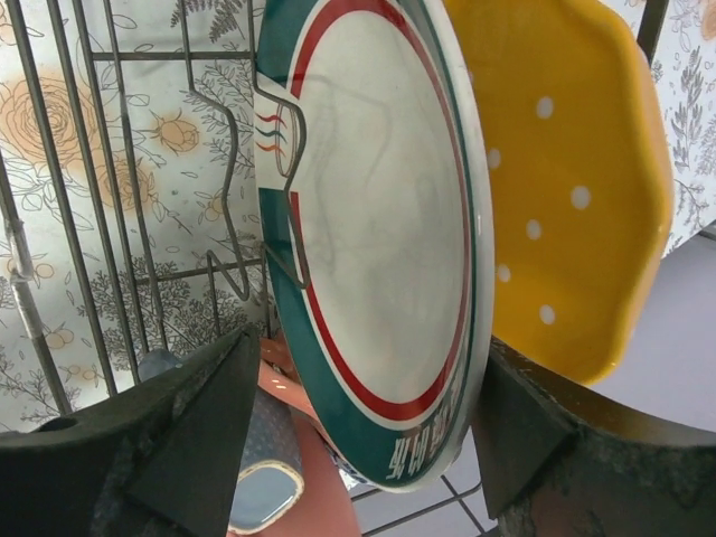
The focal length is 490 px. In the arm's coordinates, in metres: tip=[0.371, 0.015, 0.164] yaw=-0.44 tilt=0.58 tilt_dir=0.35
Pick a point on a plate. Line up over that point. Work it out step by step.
Plate: at (386, 321)
Going straight down, the gripper lands at: (244, 189)
Gap right in the picture ≈ 0.022 m
Gap up in the picture ≈ -0.017 m
Picture right, in the arm's axes = (cos(yaw), sin(yaw)) = (cos(-0.44), sin(-0.44)) = (0.905, -0.426)
Picture up, in the arm's axes = (-sin(yaw), cos(yaw)) = (0.426, 0.905)
Move = gap right × picture right + gap up × picture up = 0.022 × (0.905, -0.426) + (-0.017) × (0.426, 0.905) = (0.013, -0.025) m
New position = tip + move = (0.371, 0.015) + (0.013, -0.025) = (0.384, -0.010) m
Distance to move = √(0.013² + (-0.025)²) = 0.028 m
Lined up before moving (within 0.02 m)? 0.028 ≥ 0.02, so no
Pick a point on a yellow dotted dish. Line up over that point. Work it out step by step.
Yellow dotted dish: at (562, 81)
Going straight down, the gripper lands at: (244, 189)
Gap right in the picture ≈ 0.081 m
Gap up in the picture ≈ 0.068 m
Picture right, in the arm's axes = (cos(yaw), sin(yaw)) = (cos(-0.44), sin(-0.44)) = (0.905, -0.426)
Picture up, in the arm's axes = (-sin(yaw), cos(yaw)) = (0.426, 0.905)
Move = gap right × picture right + gap up × picture up = 0.081 × (0.905, -0.426) + 0.068 × (0.426, 0.905) = (0.102, 0.027) m
New position = tip + move = (0.371, 0.015) + (0.102, 0.027) = (0.473, 0.042) m
Distance to move = √(0.102² + 0.027²) = 0.106 m
Lined up before moving (within 0.02 m)? 0.106 ≥ 0.02, so no
